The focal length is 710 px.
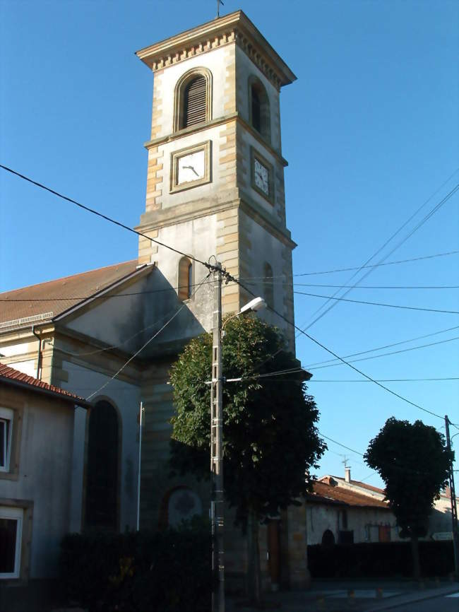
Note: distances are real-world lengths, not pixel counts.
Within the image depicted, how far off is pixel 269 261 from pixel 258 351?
356 inches

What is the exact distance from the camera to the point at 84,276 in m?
32.1

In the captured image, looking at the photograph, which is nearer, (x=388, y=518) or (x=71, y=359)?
(x=71, y=359)

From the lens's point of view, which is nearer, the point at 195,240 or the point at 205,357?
the point at 205,357

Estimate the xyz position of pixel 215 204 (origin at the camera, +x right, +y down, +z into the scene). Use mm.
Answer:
(-556, -3891, 27203)

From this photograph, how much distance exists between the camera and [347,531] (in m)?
42.0

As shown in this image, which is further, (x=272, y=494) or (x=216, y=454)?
(x=272, y=494)

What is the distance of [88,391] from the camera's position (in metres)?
23.1

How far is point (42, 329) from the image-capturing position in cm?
2219

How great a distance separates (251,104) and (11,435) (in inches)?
773

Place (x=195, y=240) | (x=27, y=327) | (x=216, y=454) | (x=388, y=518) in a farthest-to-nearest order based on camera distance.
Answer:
(x=388, y=518), (x=195, y=240), (x=27, y=327), (x=216, y=454)

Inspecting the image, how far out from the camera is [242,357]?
19625mm

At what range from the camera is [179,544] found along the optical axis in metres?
16.5

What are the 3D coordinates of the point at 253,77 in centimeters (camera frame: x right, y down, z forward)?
(108, -1012, 3138)

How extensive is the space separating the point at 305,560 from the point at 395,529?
88.9ft

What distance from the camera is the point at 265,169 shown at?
99.6 feet

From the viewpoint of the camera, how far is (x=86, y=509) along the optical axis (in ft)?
72.4

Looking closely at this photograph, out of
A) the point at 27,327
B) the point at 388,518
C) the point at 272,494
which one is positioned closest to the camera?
the point at 272,494

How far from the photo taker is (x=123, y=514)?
23.6 meters

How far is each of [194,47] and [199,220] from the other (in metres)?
9.17

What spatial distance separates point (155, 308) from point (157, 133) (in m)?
8.49

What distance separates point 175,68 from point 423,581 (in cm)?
2488

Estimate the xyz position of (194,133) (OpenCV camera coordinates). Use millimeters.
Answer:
(-1463, -7224, 29641)
